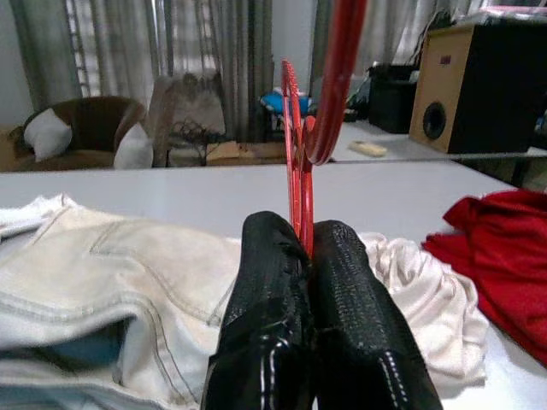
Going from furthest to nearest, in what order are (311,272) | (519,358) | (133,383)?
(519,358), (133,383), (311,272)

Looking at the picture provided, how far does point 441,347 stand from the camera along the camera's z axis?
0.292m

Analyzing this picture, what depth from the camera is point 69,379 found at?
0.716 ft

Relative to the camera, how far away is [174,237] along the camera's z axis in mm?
340

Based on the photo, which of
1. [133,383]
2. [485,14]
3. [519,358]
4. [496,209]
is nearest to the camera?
[133,383]

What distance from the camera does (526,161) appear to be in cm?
103.1

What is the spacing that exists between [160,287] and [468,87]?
94.2cm

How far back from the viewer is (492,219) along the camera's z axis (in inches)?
17.06

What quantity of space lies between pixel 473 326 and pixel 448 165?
0.642 meters

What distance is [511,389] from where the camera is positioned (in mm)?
278

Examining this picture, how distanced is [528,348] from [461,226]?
7.09 inches

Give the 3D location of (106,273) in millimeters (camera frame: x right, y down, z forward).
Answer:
(-122, 53, 258)

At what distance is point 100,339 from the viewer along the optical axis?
22.8 centimetres

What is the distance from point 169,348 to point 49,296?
0.087 metres

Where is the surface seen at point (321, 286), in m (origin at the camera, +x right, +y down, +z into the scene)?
(0.010, 0.017, 0.069)

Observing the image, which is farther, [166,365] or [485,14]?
[485,14]

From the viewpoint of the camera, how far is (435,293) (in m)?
0.333

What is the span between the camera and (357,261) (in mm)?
72

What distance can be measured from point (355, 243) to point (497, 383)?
29.2 centimetres

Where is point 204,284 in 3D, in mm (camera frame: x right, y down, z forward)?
(-58, 72, 303)

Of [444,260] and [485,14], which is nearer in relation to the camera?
[444,260]

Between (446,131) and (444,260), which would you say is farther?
(446,131)

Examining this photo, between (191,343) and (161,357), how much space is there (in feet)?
0.071
